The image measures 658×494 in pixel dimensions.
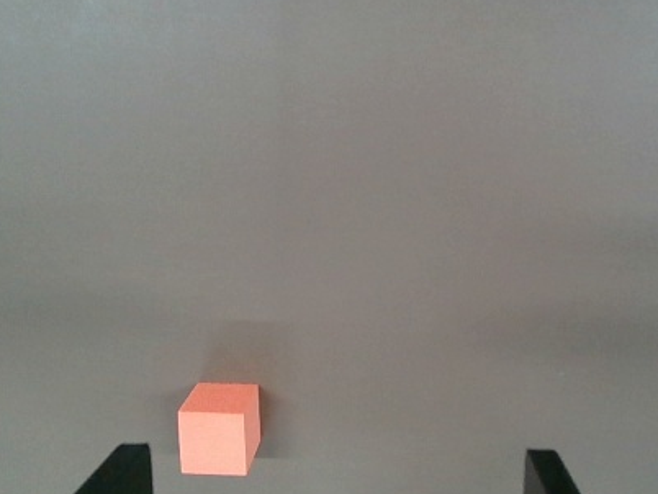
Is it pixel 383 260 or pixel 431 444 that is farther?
pixel 431 444

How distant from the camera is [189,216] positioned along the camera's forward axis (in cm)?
59.5

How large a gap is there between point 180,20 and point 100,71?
0.085 m

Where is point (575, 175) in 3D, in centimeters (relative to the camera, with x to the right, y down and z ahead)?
(22.0, -6.4, 54.8)

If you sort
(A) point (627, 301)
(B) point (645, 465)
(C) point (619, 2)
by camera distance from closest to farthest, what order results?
(C) point (619, 2) < (A) point (627, 301) < (B) point (645, 465)

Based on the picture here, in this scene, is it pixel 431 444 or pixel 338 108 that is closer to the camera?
pixel 338 108

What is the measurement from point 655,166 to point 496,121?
0.149 m

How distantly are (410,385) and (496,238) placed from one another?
168 mm

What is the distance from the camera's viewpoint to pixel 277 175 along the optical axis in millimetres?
576

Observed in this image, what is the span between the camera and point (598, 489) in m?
0.628

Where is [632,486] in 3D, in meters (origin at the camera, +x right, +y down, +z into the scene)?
(0.310, 0.245, 0.624)

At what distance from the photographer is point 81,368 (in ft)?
2.125

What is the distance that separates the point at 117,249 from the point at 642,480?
22.30 inches

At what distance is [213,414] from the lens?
58.2 cm

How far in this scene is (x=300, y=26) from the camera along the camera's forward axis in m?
0.539

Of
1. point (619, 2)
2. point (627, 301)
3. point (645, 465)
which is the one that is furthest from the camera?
point (645, 465)

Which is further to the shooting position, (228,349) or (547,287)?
(228,349)

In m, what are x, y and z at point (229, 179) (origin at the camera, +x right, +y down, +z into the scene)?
(-0.088, -0.062, 0.581)

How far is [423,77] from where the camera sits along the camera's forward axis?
53.9 centimetres

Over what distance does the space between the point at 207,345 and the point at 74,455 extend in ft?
0.624

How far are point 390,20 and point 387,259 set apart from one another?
211 millimetres

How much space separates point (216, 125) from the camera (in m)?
0.569

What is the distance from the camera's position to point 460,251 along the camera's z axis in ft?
1.893
